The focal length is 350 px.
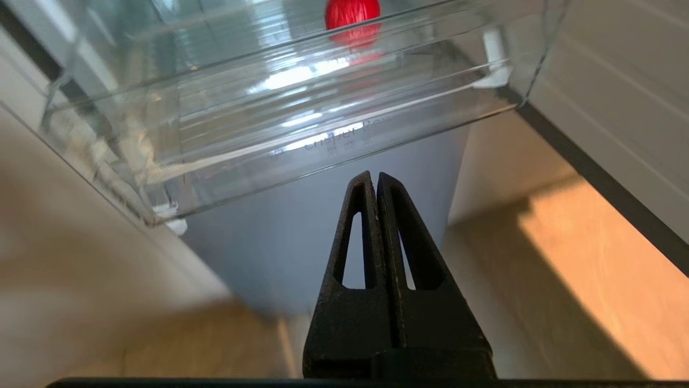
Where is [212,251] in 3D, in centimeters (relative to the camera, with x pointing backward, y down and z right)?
(-73.3, 12.3, -27.5)

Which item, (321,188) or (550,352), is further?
(550,352)

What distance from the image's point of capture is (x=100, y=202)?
0.65 metres

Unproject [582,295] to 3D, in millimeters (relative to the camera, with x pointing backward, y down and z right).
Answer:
(-1066, 316, 735)

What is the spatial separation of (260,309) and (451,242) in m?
0.67

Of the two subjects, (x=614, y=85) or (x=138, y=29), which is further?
(x=138, y=29)

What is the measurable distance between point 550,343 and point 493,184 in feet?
1.60

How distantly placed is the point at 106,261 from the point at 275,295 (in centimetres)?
42.6

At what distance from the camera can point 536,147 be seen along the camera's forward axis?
99.5 centimetres

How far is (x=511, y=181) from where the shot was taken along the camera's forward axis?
1102 mm

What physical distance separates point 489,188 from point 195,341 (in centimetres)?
104.8

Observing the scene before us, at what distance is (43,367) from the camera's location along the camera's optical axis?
1.05 m

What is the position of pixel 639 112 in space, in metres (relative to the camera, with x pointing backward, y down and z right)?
(-0.306, -0.071, 0.261)

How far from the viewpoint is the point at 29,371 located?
1.04 m

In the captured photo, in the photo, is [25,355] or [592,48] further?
[25,355]

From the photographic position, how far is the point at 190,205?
0.36 metres

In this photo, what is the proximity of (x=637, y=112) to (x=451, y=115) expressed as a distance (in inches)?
6.53

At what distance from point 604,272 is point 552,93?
98.9cm

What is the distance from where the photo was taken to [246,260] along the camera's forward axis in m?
0.80

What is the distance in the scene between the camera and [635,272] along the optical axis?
1085 millimetres

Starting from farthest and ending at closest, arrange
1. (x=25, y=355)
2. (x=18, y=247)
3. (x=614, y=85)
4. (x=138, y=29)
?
(x=25, y=355), (x=18, y=247), (x=138, y=29), (x=614, y=85)

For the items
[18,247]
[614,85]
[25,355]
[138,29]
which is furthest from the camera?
[25,355]

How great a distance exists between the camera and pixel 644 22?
27.6 cm
